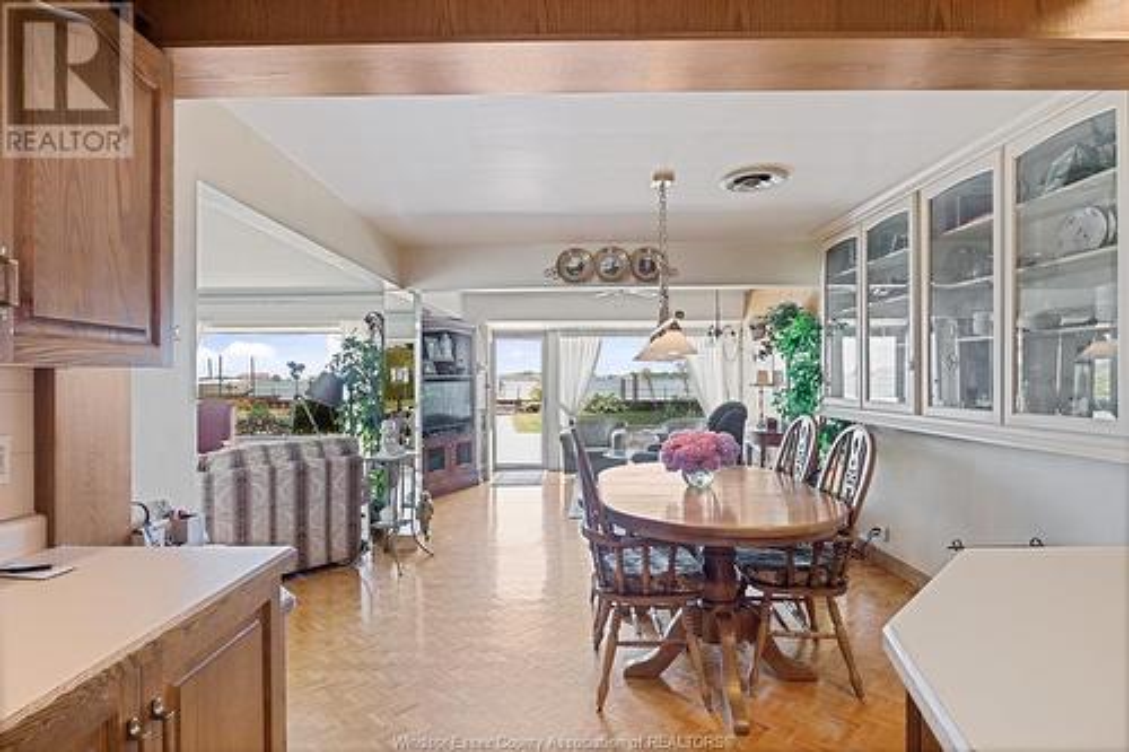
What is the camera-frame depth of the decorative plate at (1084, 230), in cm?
284.8
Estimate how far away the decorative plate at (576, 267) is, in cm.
577.9
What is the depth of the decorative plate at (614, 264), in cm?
577.7
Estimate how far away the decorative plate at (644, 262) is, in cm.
574.6
